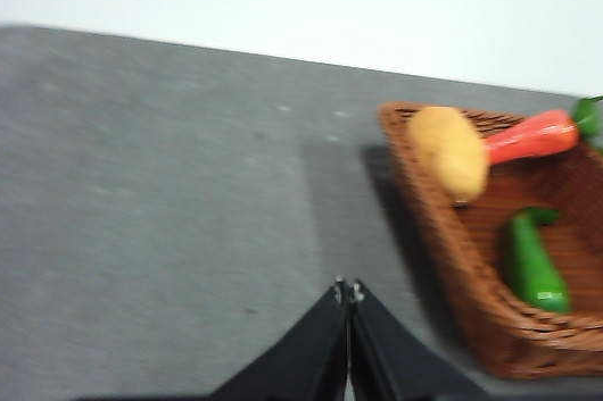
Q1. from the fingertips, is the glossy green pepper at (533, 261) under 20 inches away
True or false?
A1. True.

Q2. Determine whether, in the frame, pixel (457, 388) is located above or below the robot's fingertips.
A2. Below.

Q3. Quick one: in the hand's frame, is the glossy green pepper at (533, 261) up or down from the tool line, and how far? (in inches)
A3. Down by 3.3 inches.

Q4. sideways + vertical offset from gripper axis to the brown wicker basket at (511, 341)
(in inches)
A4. Right by 3.2 inches; down by 3.5 inches.

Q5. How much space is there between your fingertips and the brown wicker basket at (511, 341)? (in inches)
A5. 6.2 inches.

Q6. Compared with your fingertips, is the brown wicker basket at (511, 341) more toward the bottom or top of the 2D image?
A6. Bottom.

